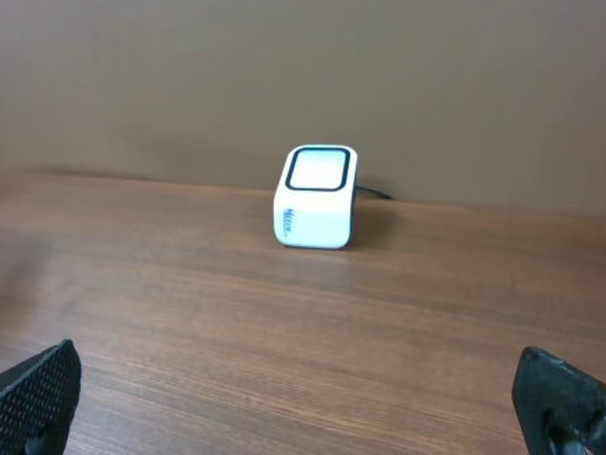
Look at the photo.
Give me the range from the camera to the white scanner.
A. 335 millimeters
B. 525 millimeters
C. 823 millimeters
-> B
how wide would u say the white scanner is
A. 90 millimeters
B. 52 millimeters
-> A
